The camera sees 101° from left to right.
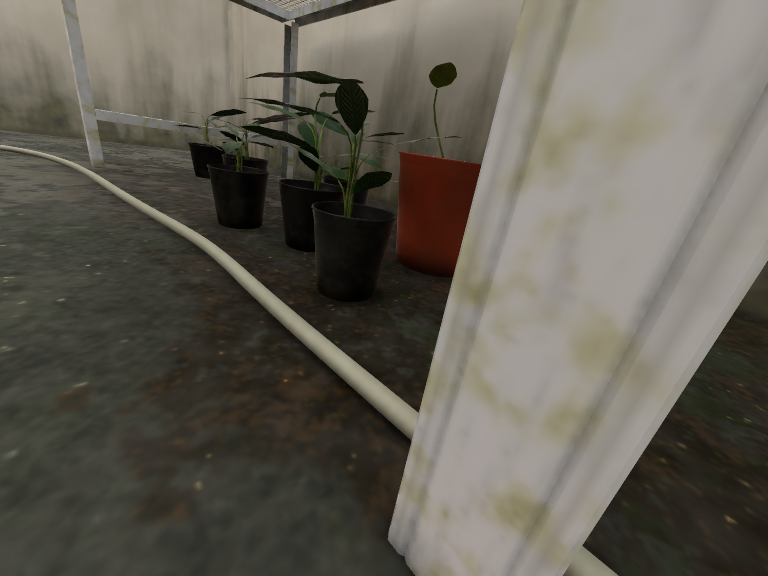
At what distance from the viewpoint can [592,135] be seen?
87mm

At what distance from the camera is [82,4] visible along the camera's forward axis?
1858mm

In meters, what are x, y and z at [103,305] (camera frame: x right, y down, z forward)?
(-0.330, 0.021, 0.375)

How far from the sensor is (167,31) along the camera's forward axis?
213.9 cm

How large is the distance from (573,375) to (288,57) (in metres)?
1.963

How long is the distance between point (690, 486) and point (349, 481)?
28.2 centimetres

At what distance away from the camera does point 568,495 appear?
108 mm

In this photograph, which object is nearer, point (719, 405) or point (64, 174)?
point (719, 405)

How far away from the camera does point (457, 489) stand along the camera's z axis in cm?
14.5

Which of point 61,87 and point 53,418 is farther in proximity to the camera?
point 61,87

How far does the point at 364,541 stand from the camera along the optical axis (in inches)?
7.50

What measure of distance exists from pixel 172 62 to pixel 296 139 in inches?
96.00

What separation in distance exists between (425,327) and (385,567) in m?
0.290

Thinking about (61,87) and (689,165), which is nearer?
(689,165)

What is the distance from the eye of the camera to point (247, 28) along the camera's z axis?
84.22 inches

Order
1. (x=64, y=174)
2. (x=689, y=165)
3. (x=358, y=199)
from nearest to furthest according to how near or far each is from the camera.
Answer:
(x=689, y=165) < (x=358, y=199) < (x=64, y=174)

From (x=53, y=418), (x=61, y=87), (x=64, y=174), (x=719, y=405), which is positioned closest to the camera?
(x=53, y=418)

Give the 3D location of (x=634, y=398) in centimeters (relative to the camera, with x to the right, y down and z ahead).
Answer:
(7.0, 3.1, 9.0)

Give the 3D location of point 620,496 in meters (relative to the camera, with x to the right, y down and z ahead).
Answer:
(0.182, 0.160, 0.245)

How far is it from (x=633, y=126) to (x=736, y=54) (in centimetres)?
1.9

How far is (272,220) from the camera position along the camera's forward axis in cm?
86.7

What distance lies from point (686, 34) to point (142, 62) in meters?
3.005

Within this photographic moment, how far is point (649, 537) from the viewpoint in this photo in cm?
21.9
